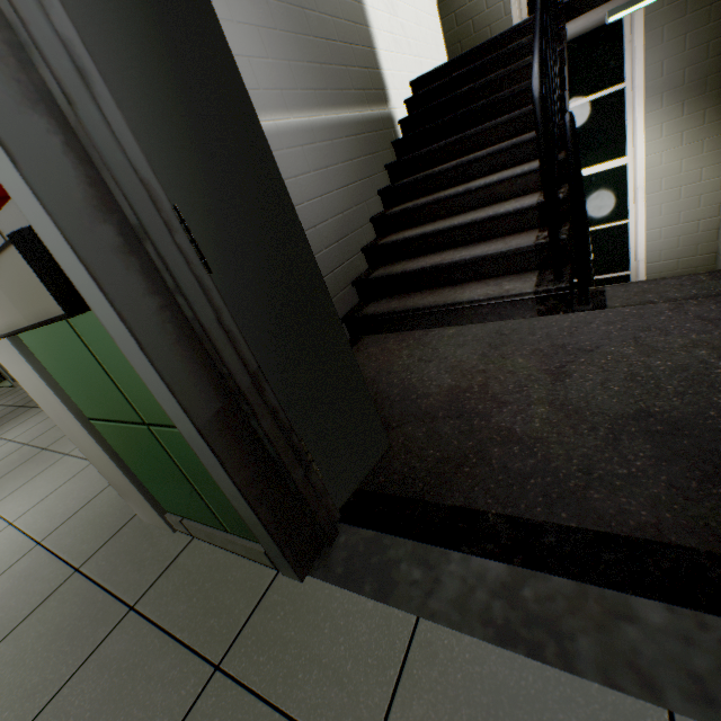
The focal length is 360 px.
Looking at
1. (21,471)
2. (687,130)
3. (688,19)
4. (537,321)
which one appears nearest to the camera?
(537,321)

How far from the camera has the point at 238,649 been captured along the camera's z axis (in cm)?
102

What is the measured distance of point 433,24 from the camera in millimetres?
4773

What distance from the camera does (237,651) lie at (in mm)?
1021

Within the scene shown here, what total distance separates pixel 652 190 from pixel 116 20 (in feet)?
20.9

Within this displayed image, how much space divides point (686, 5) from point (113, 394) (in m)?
6.62

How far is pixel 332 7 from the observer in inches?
113

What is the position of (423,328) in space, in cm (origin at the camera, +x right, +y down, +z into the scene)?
(43, -22, 247)

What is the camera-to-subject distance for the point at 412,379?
1960 millimetres

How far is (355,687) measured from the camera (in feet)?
2.80

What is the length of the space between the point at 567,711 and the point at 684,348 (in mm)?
1374

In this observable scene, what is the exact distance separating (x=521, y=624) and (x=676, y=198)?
6279 mm

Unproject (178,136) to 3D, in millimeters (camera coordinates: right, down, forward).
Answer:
(-439, -539, 870)

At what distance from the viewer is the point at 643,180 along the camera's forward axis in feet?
16.1

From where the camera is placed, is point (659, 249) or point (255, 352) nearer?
point (255, 352)

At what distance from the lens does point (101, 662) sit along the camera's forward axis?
3.73 feet

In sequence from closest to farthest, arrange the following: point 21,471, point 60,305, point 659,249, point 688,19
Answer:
point 60,305
point 21,471
point 688,19
point 659,249

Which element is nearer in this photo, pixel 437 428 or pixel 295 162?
pixel 437 428

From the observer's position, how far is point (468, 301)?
2189 mm

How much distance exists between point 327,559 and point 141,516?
1036 millimetres

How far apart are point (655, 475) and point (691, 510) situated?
4.9 inches

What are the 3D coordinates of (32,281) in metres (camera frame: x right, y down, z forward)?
(-0.71, -0.17, 0.78)

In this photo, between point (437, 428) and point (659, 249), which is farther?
point (659, 249)
